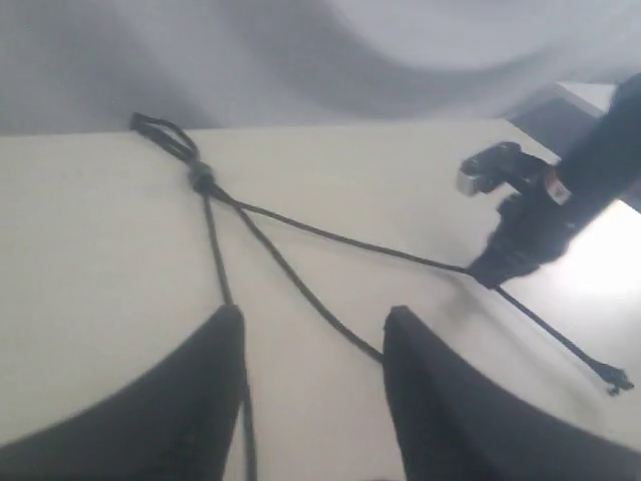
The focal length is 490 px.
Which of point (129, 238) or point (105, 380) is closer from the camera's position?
point (105, 380)

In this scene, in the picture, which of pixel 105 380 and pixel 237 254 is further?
pixel 237 254

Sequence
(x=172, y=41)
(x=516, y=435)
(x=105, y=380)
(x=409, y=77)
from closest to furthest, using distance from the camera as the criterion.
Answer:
(x=516, y=435) < (x=105, y=380) < (x=172, y=41) < (x=409, y=77)

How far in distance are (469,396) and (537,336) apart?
50.9 centimetres

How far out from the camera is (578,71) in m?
1.01

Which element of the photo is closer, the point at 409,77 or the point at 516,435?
the point at 516,435

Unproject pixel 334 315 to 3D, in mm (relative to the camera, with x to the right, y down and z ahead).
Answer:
(14, 92, 468)

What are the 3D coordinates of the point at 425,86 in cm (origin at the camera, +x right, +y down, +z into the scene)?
(18.4, -22.8, 85.7)

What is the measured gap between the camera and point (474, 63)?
0.86 meters

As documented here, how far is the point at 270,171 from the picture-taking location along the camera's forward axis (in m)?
0.65

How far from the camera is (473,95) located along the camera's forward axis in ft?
3.05

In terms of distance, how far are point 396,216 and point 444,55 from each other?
338 mm

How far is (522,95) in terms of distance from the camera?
1.00m

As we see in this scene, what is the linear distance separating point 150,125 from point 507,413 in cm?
66.9

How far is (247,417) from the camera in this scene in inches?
14.18

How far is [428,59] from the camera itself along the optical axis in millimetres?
811

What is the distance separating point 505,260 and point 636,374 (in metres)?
0.19

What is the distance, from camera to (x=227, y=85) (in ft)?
2.31

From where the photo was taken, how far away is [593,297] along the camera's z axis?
61.9cm

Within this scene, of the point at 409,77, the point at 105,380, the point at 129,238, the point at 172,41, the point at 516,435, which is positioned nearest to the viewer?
the point at 516,435

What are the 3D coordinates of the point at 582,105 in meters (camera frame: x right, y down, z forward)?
(0.570, -0.244, 1.079)

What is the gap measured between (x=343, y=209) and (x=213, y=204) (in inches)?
6.40

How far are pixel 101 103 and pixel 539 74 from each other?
0.79 m
